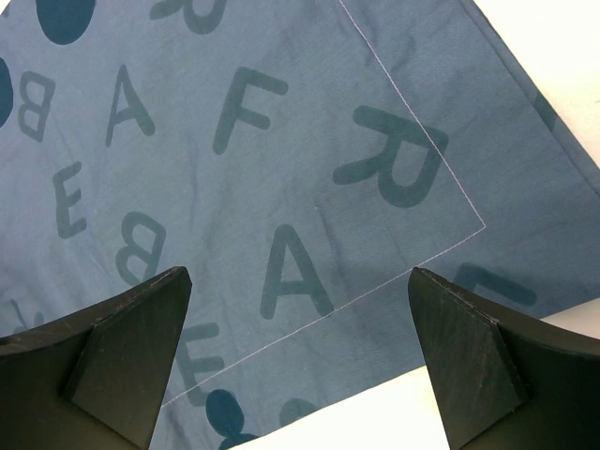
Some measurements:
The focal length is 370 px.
i need the depth for the placemat at (244, 170)
(A) 0.130 m
(B) 0.244 m
B
How far from the camera would you say the bare table at (376, 422) is?
(A) 1.870 m
(B) 0.913 m
(C) 0.445 m
(D) 0.217 m
D
Find the depth of the spot at (229, 309).
(A) 0.253 m
(B) 0.157 m
A
how far is the spot at (210, 187) from the placemat at (244, 170) in real life
(A) 0.010 m
(B) 0.017 m
(C) 0.029 m
C
which is nearer, the spot at (464, 201) or the spot at (210, 187)
(A) the spot at (210, 187)
(B) the spot at (464, 201)
B
Depth to the spot at (491, 182), please.
(A) 0.332 m
(B) 0.188 m
(C) 0.061 m
(D) 0.107 m
B
Along the viewing direction, how far away is the spot at (355, 146)?
(A) 0.437 m
(B) 0.215 m
B
